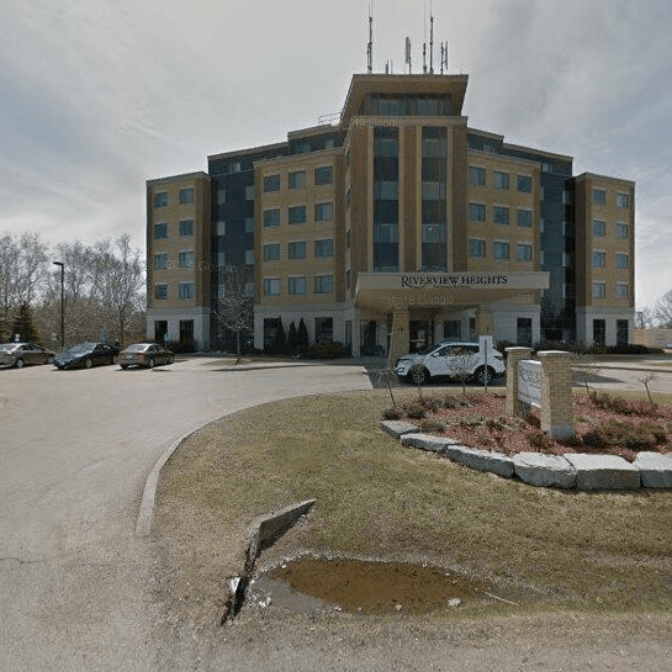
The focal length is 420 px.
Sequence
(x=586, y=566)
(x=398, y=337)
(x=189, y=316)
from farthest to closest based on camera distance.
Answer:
(x=189, y=316) > (x=398, y=337) > (x=586, y=566)

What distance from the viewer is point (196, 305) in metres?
45.4

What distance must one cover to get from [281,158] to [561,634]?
44024mm

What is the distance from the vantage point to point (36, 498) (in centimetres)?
580

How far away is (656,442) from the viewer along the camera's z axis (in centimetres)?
694

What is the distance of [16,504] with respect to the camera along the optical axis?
221 inches

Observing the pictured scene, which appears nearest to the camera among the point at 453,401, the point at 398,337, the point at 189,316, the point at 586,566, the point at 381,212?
the point at 586,566

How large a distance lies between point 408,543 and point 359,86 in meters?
40.3

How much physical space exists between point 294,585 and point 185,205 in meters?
48.9

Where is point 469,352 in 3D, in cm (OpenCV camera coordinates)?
(551, 63, 1705)

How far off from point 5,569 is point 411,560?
392cm

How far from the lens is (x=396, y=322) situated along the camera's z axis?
2386cm

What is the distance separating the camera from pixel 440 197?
35354mm

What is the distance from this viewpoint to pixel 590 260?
44.7 meters

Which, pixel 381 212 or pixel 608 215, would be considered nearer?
pixel 381 212

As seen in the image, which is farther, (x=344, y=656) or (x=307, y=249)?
(x=307, y=249)

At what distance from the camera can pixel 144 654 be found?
9.74 ft

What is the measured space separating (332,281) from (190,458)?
33.0m

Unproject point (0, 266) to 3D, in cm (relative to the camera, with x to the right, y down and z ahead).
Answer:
(-4623, -965, 5934)

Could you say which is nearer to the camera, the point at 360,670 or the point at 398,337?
the point at 360,670

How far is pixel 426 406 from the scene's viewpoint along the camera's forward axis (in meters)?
9.65

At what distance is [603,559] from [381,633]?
2598mm

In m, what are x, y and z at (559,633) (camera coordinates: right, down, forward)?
(1.66, 2.21, 3.07)
